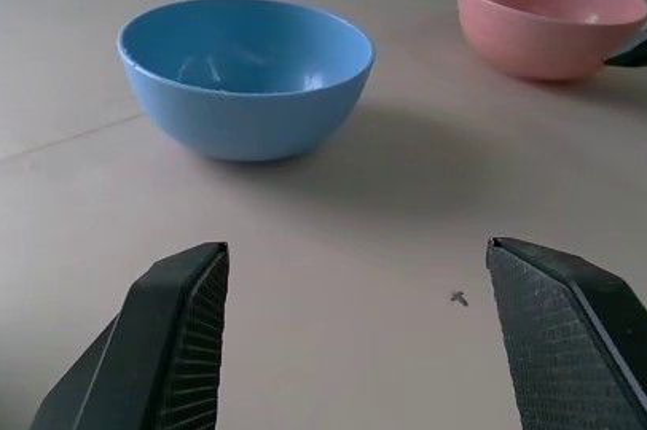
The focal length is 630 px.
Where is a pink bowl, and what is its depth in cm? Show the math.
Location: (528, 19)
Edge pixels: (459, 11), (628, 38)
Apparent size = √((628 - 459)² + (38 - 11)²) = 171 px
True size ≈ 11.0 cm
Distance from the camera = focal length · true size / apparent size = 630 · 11.0 / 171 = 40.5 cm
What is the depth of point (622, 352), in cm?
6.6
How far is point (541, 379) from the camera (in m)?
0.083
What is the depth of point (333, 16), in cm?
36.5
